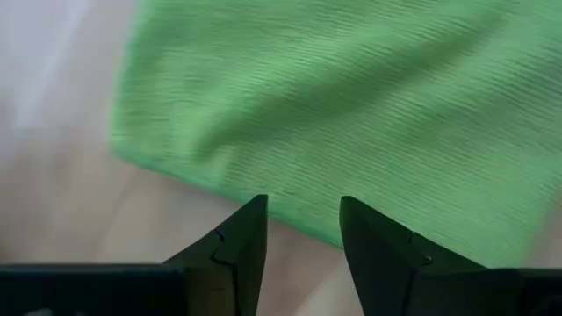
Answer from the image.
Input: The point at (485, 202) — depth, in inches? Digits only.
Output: 5.1
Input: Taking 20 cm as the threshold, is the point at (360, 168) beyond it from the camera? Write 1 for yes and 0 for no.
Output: 0
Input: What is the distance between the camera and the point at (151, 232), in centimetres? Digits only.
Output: 15.2
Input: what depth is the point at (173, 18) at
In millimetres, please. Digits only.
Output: 126
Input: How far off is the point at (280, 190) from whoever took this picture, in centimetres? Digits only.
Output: 13.0
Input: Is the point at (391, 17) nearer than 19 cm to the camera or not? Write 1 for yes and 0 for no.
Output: 1
